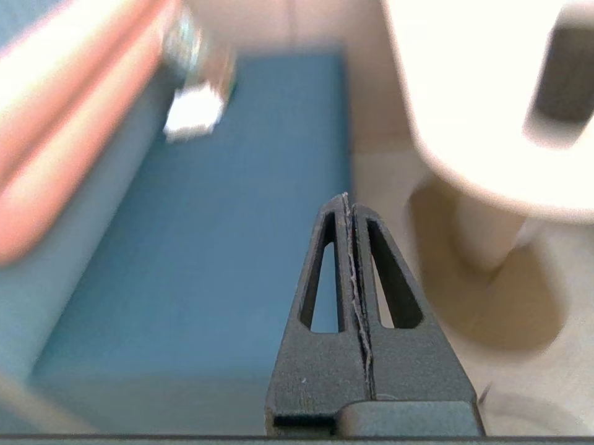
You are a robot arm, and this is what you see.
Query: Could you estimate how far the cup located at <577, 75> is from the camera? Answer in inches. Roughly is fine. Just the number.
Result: 16
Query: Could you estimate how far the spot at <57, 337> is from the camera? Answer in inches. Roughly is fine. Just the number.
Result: 27
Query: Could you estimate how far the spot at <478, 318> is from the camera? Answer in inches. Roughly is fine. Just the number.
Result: 43
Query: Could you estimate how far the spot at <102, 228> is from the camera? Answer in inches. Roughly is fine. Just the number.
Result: 33
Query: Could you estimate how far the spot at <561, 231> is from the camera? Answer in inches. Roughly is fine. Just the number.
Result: 50
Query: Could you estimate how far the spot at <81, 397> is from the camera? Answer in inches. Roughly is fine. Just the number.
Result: 27
